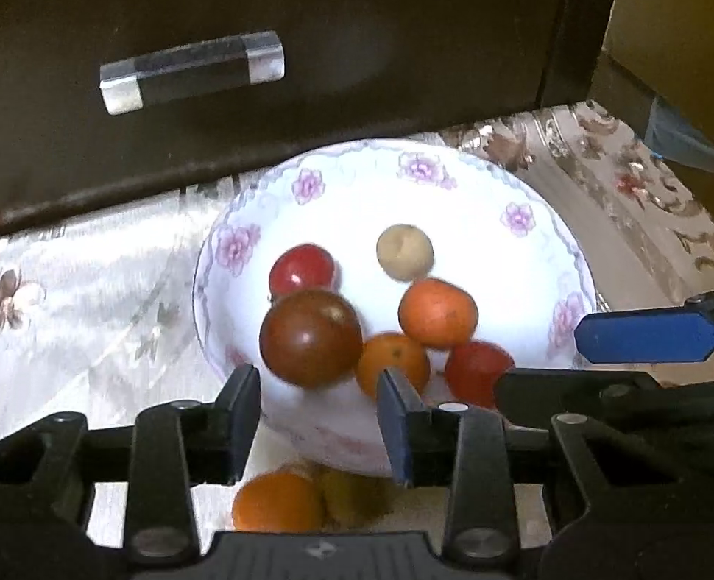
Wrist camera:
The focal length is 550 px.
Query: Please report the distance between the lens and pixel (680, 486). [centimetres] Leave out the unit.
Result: 6.7
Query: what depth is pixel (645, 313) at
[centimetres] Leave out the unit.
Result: 16.7
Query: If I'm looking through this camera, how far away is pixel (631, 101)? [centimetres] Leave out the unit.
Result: 80.9
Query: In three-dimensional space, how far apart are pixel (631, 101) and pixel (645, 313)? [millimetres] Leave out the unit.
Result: 809
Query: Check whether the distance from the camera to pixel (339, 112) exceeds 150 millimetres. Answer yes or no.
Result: Yes.
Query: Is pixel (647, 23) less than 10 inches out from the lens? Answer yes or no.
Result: No.
